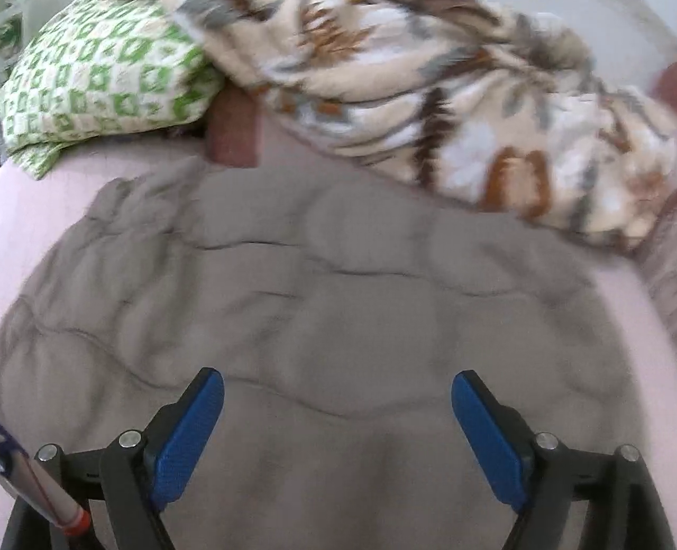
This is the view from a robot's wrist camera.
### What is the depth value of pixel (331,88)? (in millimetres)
364

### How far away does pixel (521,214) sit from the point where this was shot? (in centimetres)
41.5

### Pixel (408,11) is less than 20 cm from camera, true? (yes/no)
no

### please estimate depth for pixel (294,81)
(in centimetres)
35.2

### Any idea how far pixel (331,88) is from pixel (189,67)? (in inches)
7.1

